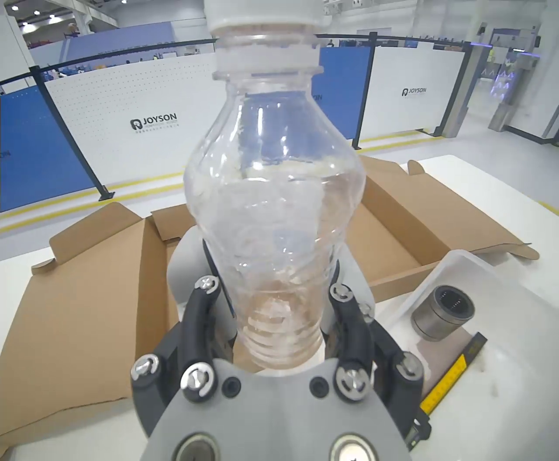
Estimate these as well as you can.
Question: Thinking about the bottle, would the metal bushing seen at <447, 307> need to go farther away from the camera or closer to the camera to end up in the same spot?
Answer: closer

Question: Going by the photo, to move the metal bushing to where the cardboard box seen at <98, 306> is, would you go right or left?
Answer: left

Question: Does sliding the bottle across to the cardboard box seen at <98, 306> bring it closer to the camera or take it farther from the camera?
Answer: farther

Question: To reach the metal bushing, which way would the bottle need to slide across the image, right or left?
Answer: right

Question: Is the metal bushing less than 3.3 inches wide from edge to edge? Write 1 for yes and 0 for no.
Answer: 1

Question: In the photo, compared with the cardboard box seen at <98, 306>, is the bottle down or up?
Answer: up

Question: In the camera image, is the bottle up or down from the metal bushing?
Answer: up

